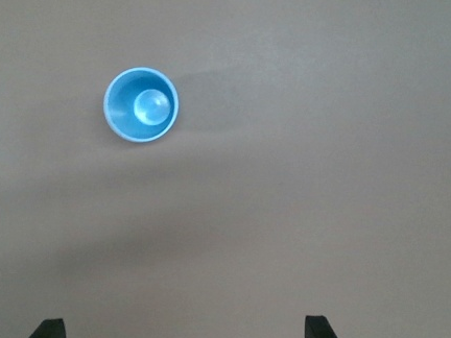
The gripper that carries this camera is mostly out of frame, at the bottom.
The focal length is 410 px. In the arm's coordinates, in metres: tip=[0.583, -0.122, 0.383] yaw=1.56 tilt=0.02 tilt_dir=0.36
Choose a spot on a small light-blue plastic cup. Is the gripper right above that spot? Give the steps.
Small light-blue plastic cup: at (141, 106)
Where the gripper would land: (200, 182)
Gap right in the image ≈ -0.077 m
Gap up in the image ≈ 0.103 m
Image right, in the arm's axes = (cos(yaw), sin(yaw)) = (cos(1.56), sin(1.56)) = (0.011, 1.000)
Image up, in the arm's axes = (-sin(yaw), cos(yaw)) = (-1.000, 0.011)
Move = gap right × image right + gap up × image up = -0.077 × (0.011, 1.000) + 0.103 × (-1.000, 0.011) = (-0.104, -0.076) m
Target = tip + move = (0.583, -0.122) + (-0.104, -0.076) = (0.479, -0.198) m
Length of the move = √((-0.104)² + (-0.076)²) = 0.129 m
Lined up (within 0.02 m)? 0.129 ≥ 0.02, so no
